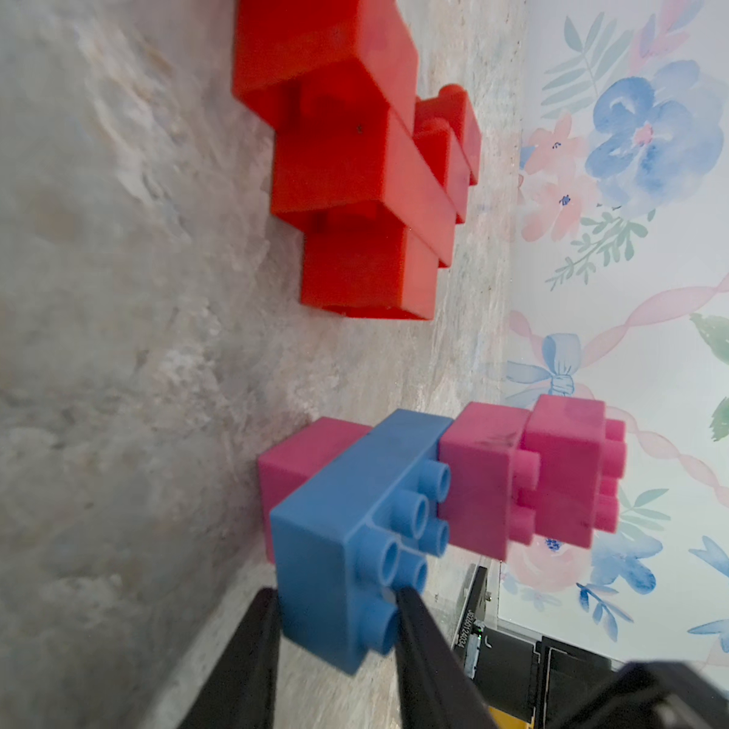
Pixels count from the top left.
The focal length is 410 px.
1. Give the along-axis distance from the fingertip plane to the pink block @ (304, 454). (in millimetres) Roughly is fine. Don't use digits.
Twenty-four millimetres.
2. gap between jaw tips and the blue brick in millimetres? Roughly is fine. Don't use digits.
Thirty millimetres.
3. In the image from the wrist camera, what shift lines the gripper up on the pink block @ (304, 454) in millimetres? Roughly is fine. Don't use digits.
Left nine millimetres; up twenty-two millimetres.
